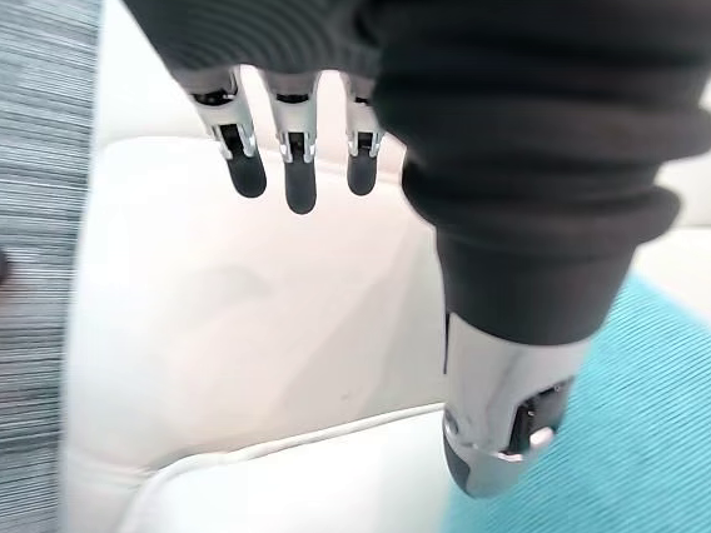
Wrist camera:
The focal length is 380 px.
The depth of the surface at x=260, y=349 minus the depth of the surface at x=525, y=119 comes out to 17.8cm.
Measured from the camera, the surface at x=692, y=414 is 13.8cm away.
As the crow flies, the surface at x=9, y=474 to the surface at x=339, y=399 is 47.7cm.
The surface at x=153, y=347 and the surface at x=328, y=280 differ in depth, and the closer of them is the surface at x=153, y=347.
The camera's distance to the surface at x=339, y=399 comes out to 24.4cm.
